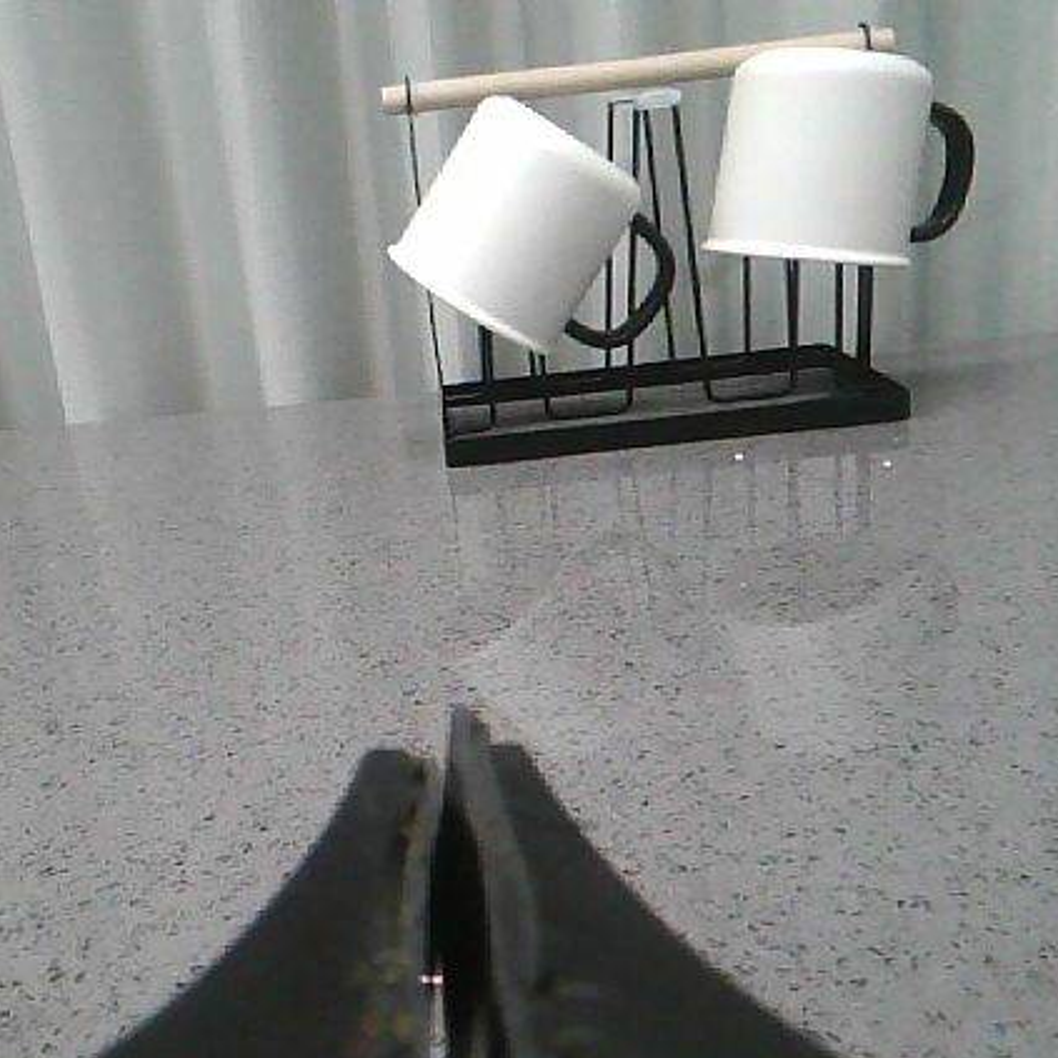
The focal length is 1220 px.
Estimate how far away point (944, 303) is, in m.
0.780
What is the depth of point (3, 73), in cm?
72.0
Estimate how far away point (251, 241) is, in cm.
75.3
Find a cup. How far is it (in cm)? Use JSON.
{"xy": [523, 213], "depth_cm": 53.6}
